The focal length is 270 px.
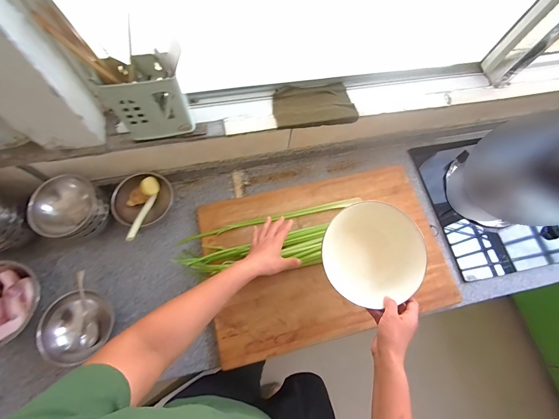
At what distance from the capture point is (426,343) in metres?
1.766

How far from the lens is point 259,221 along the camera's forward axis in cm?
69.6

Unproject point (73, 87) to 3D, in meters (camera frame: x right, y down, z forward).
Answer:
(-0.404, -0.241, 0.544)

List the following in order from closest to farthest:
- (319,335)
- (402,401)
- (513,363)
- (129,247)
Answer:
(402,401)
(319,335)
(129,247)
(513,363)

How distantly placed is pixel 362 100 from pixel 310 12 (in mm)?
252

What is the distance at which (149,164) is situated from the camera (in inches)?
29.76

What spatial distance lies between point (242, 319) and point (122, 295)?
30.3cm

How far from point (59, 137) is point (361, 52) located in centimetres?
78.8

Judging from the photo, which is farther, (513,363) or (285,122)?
(513,363)

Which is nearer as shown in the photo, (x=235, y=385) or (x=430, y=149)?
(x=235, y=385)

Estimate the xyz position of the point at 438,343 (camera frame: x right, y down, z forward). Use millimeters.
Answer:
(1010, 852, 1726)

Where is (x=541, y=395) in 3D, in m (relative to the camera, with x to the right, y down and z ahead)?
(1.303, 0.925, 1.350)

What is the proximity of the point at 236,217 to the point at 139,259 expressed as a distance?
0.871 ft

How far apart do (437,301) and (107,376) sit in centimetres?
69.0

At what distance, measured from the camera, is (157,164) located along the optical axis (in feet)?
2.530

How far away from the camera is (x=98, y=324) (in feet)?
2.130

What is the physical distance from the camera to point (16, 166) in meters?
0.617

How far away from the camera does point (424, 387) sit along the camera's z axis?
5.635 ft

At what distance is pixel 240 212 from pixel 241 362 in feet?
1.164

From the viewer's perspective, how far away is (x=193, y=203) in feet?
2.472

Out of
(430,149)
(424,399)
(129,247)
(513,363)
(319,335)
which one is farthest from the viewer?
(424,399)

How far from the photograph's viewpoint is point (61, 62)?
19.98 inches

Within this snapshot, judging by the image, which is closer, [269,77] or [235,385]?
[235,385]
